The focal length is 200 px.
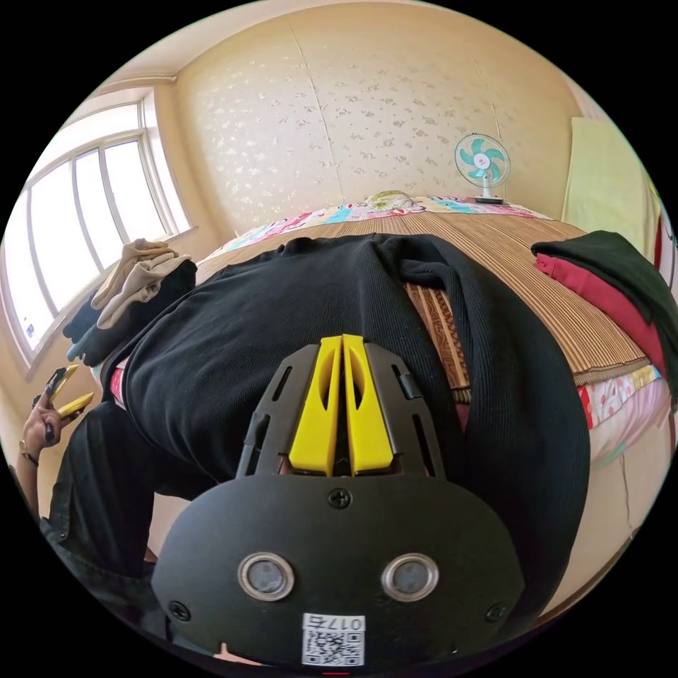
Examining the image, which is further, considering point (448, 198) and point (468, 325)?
point (448, 198)

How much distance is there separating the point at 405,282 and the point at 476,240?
1.227ft

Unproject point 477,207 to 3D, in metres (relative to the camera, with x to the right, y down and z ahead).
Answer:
(0.908, -0.900, 0.911)

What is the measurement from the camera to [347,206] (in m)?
1.52

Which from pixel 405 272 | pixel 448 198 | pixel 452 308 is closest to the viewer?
pixel 452 308

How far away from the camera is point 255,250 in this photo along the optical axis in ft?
2.77

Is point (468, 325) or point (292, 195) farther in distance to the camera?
point (292, 195)

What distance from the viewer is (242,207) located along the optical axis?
1.72m

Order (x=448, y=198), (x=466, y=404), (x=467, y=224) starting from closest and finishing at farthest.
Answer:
(x=466, y=404) → (x=467, y=224) → (x=448, y=198)

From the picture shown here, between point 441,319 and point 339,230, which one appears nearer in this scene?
point 441,319

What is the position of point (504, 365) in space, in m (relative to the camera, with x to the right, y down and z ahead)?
(0.121, 0.014, 0.114)

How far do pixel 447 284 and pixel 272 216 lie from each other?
7.180 ft

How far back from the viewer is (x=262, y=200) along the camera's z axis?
1.66 meters

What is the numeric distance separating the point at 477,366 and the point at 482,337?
2.6cm

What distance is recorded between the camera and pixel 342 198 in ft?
5.17

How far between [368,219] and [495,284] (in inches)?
34.04

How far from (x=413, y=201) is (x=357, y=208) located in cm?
44.5

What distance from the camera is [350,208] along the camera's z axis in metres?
1.40

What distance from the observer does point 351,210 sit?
1.36 m

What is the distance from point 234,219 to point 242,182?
0.44 m

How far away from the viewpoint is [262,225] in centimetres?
184.4

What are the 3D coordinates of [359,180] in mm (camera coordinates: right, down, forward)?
(192, -1495, 1428)

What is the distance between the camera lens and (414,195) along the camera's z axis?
142.3 centimetres
